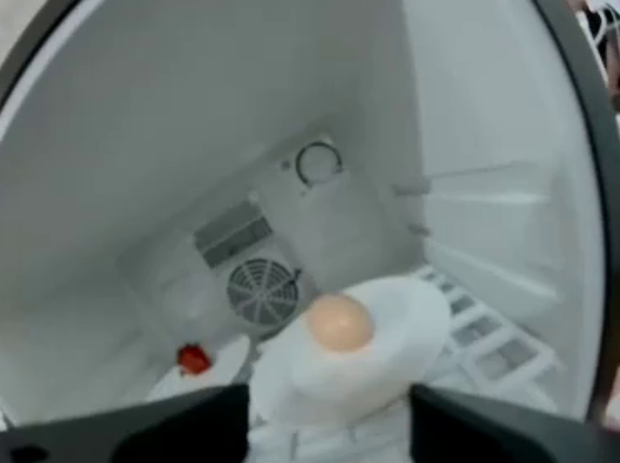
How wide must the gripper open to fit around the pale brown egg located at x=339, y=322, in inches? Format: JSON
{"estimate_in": 1.7}
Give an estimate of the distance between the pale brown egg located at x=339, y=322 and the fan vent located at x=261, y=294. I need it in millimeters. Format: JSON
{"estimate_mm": 144}
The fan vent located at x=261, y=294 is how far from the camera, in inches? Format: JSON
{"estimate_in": 10.9}
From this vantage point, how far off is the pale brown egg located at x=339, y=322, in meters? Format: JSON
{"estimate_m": 0.158}
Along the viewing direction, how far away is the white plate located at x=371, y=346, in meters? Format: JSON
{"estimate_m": 0.171}
